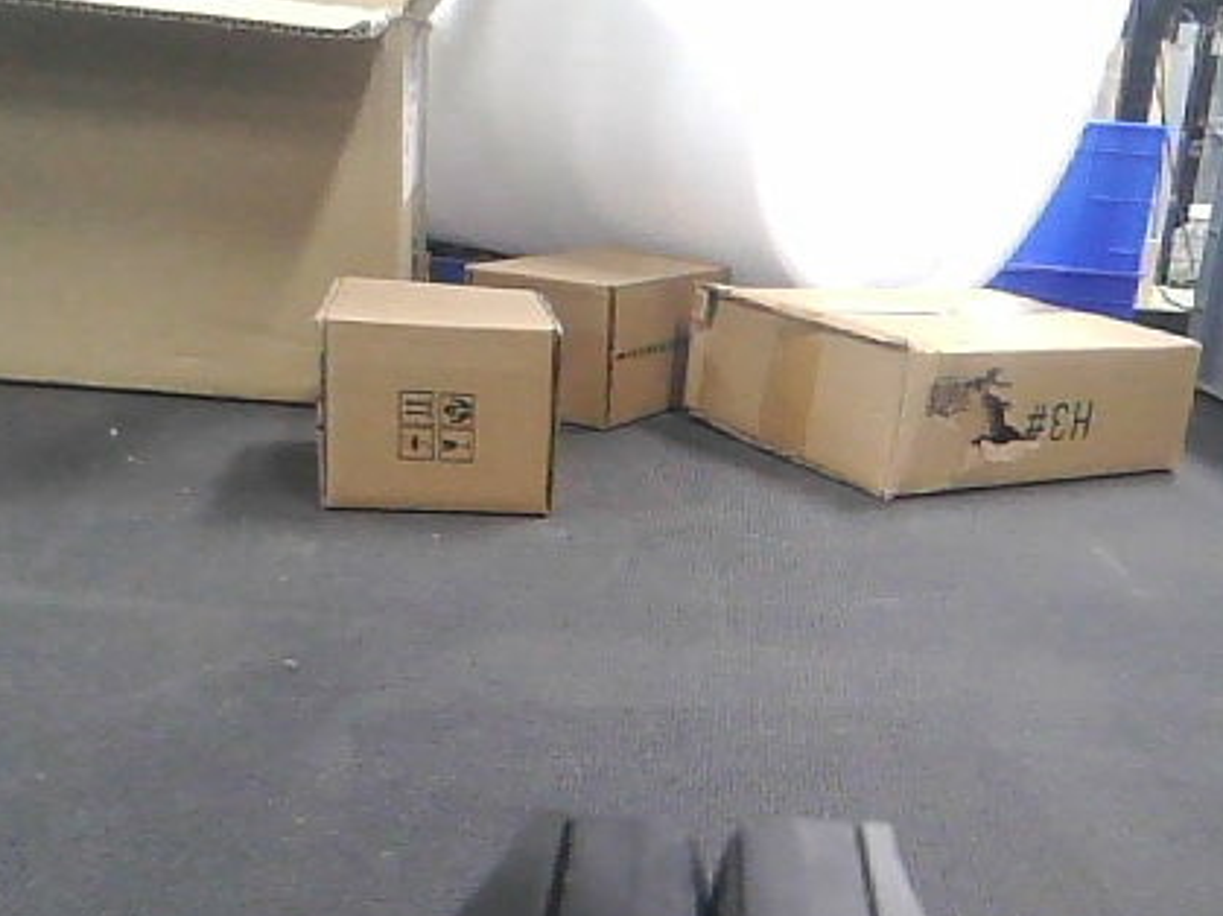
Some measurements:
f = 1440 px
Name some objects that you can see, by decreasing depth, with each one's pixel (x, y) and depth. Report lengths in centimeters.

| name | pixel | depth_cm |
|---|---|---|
| blue plastic crate | [1084, 249] | 148.7 |
| brown cardboard box | [626, 316] | 93.1 |
| brown cardboard box | [885, 392] | 82.8 |
| brown cardboard box | [436, 398] | 71.9 |

